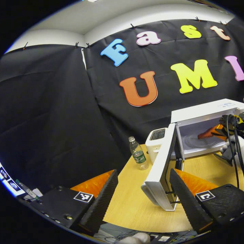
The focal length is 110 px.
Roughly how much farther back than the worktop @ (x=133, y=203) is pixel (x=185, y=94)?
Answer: About 0.391 meters.
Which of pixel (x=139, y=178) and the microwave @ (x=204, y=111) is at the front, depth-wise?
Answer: The microwave @ (x=204, y=111) sits closer.
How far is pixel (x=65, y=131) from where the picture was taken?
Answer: The camera is 0.694 meters from pixel (x=65, y=131).
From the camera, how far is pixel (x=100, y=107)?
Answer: I'd say 0.922 meters.
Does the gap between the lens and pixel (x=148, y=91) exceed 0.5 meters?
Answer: Yes.
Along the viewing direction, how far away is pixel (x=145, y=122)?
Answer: The depth is 0.863 meters.
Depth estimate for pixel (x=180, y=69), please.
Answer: Approximately 0.675 meters.
